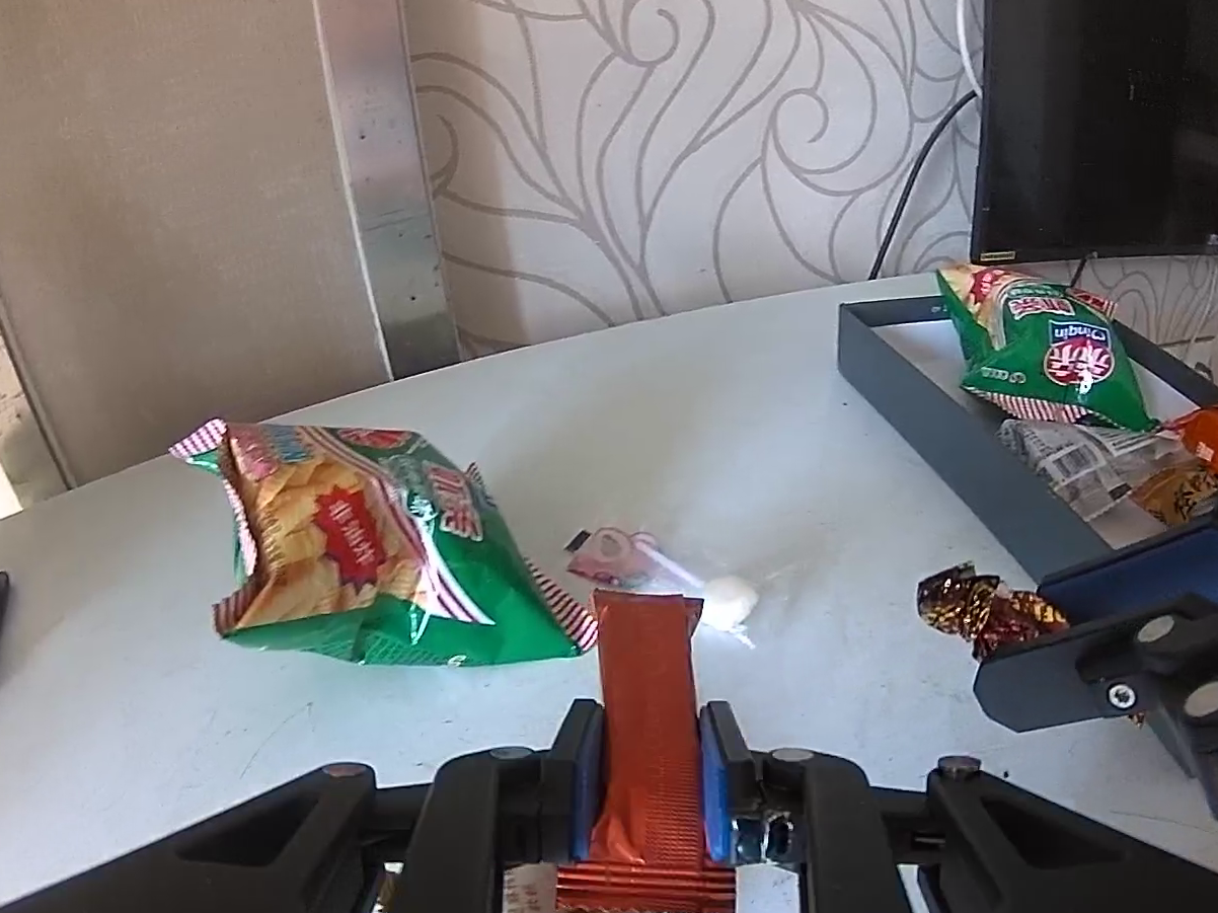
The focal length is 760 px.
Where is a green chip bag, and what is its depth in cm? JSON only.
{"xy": [380, 553], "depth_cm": 21.3}
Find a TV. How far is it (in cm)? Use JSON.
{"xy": [1173, 64], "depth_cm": 52.1}
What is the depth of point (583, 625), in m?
0.265
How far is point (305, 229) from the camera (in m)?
0.443
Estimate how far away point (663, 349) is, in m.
0.456
